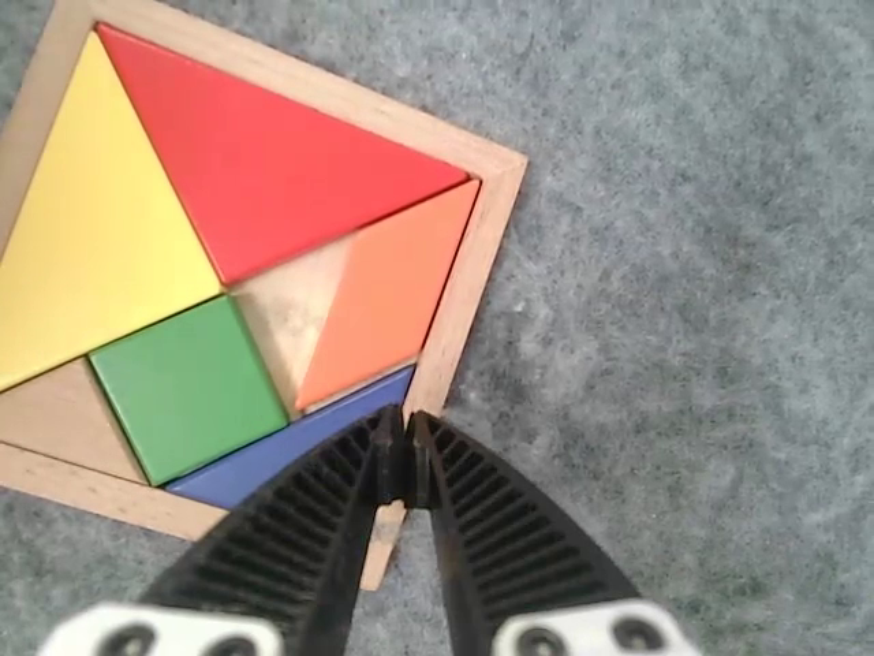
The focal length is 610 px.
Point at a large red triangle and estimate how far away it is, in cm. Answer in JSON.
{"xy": [261, 164], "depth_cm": 15.3}
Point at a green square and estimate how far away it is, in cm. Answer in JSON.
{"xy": [185, 390], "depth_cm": 15.0}
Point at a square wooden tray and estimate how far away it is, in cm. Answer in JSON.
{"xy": [464, 274], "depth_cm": 16.2}
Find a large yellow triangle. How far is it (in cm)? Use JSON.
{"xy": [96, 233], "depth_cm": 14.7}
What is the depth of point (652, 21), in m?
0.180
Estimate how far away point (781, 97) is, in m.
0.186
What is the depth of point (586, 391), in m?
0.175
